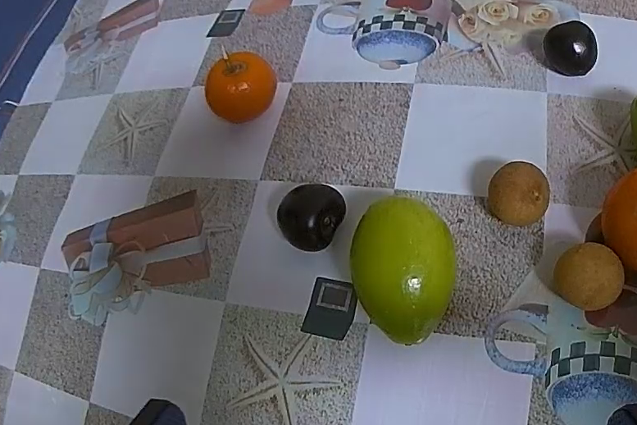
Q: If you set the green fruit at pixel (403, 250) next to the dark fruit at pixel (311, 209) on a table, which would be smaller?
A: the dark fruit
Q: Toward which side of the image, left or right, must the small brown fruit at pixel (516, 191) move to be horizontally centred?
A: left
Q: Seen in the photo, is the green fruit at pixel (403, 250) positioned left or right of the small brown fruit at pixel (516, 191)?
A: left
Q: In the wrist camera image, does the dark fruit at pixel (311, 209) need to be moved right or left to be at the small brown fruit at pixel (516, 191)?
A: right
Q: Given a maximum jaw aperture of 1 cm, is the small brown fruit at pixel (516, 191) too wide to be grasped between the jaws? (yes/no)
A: yes
